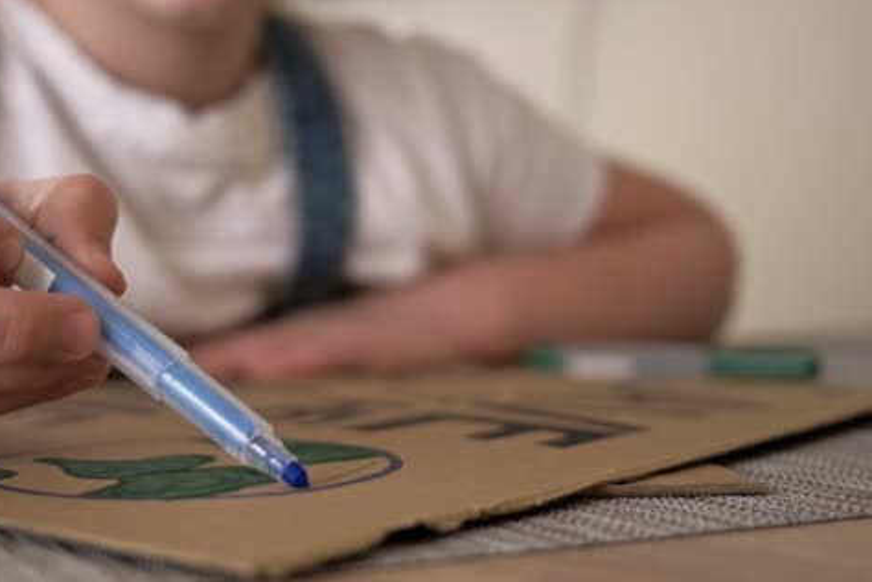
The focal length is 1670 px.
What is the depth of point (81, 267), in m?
0.45
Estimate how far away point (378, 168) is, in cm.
85.7
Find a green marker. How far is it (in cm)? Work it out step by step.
Location: (674, 361)
Opposite edges: (523, 358), (817, 365)
Apparent size = sqrt((817 - 523)^2 + (365 - 358)^2) = 294 px
Physical size ≈ 12.4 cm
Depth = focal length * physical size / apparent size = 1670 * 12.4 / 294 = 70.4 cm
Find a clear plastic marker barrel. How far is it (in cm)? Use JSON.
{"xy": [135, 343], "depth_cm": 43.3}
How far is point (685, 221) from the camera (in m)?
0.89
